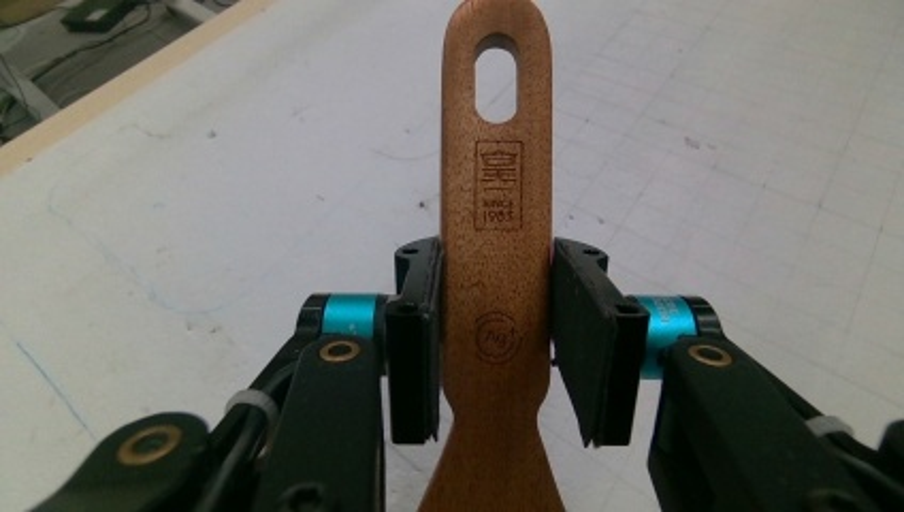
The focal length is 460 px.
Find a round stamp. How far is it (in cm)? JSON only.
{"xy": [497, 333], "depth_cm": 9.2}
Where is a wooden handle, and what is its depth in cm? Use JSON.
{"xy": [493, 474], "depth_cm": 9.2}
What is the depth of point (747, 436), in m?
0.052
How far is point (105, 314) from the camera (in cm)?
22.2
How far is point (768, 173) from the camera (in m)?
0.226
